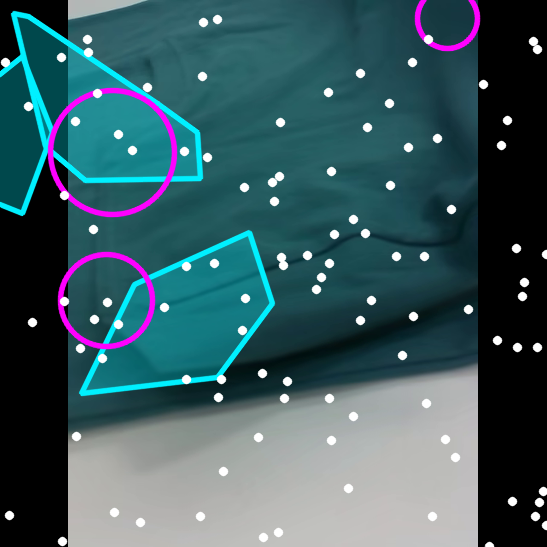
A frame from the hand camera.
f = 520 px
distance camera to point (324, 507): 16.5 cm.
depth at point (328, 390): 19.4 cm.
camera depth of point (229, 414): 19.6 cm.
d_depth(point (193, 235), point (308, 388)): 8.0 cm.
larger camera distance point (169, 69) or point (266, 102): Point (169, 69).
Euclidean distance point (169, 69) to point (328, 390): 34.5 cm.
